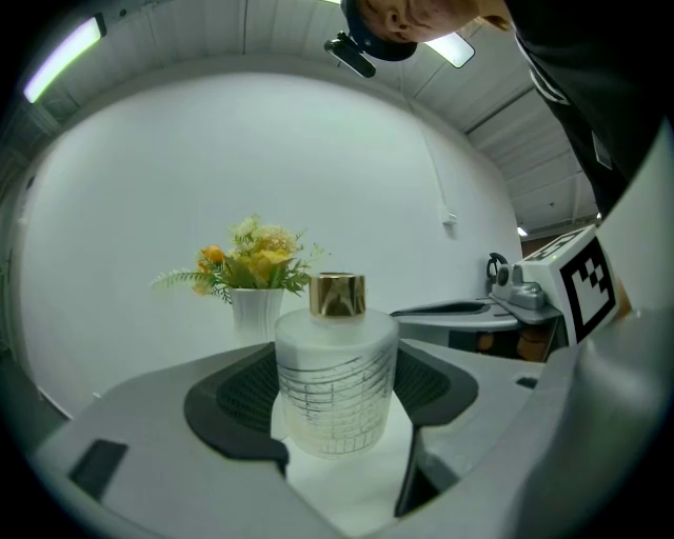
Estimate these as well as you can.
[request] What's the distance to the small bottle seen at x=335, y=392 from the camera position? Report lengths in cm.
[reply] 6.0
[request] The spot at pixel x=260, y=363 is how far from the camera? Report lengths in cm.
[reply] 6.3
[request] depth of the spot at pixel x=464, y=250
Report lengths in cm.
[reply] 70.3
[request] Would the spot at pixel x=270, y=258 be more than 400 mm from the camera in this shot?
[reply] nope
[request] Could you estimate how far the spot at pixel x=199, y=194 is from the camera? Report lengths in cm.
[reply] 38.1
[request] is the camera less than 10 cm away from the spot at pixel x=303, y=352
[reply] yep
